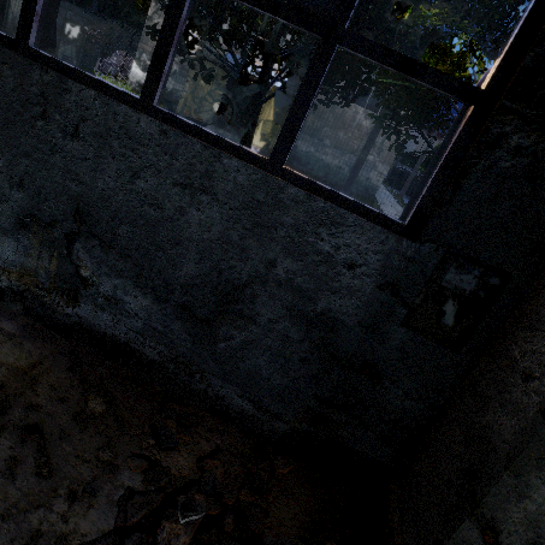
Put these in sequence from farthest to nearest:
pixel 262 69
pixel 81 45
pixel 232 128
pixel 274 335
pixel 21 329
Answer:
pixel 232 128 > pixel 81 45 > pixel 262 69 > pixel 21 329 > pixel 274 335

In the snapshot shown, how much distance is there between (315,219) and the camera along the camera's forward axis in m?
3.38

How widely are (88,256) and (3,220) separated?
1.01 metres

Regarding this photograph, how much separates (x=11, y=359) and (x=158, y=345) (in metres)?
1.36

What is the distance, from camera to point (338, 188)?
25.2m

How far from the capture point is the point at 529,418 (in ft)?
8.83

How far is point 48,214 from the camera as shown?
388 cm

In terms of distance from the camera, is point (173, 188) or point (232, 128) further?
point (232, 128)

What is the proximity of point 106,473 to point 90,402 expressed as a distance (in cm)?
74

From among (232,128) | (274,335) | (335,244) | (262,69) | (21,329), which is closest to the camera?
(335,244)

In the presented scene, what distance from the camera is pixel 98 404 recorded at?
381 cm

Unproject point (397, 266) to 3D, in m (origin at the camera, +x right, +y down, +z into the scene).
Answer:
(1.10, -0.06, 3.39)

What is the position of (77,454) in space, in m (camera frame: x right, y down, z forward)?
(-1.60, 1.48, 3.34)

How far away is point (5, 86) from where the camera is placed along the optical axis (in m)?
3.51

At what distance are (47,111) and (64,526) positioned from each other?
11.2 feet

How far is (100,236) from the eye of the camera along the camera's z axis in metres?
3.84

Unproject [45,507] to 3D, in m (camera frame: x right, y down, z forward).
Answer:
(-1.62, 1.66, 2.93)

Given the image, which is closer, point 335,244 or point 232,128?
point 335,244

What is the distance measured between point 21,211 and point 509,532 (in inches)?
189

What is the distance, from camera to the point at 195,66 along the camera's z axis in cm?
2235

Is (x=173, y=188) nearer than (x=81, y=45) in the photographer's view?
Yes

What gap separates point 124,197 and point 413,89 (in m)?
7.63

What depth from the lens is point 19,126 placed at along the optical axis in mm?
3621
